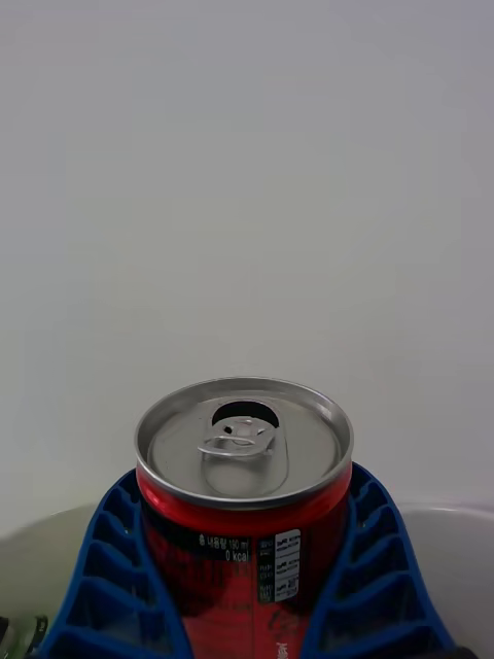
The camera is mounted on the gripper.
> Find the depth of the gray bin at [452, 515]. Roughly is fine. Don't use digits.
Twenty-six centimetres
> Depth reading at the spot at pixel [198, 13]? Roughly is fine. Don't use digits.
Twenty-four centimetres
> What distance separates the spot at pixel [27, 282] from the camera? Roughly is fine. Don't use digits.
Thirty centimetres
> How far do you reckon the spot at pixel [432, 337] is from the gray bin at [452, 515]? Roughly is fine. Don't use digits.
Twelve centimetres
